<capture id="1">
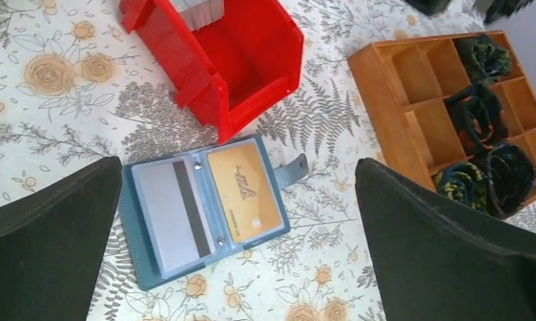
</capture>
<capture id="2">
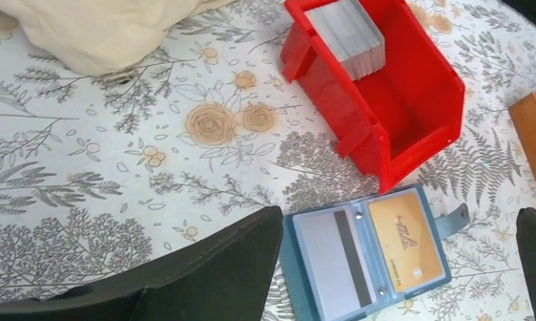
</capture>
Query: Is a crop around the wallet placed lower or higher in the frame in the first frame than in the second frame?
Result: higher
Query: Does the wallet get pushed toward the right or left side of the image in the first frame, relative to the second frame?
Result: left
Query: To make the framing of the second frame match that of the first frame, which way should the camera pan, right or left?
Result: right
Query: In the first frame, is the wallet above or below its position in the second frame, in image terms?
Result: above
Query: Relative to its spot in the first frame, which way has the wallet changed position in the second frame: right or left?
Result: right
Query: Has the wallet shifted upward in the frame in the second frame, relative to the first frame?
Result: no
